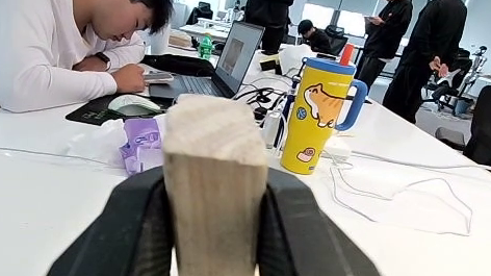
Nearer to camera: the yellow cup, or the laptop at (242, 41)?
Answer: the yellow cup
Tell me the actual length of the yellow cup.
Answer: 21.1 cm
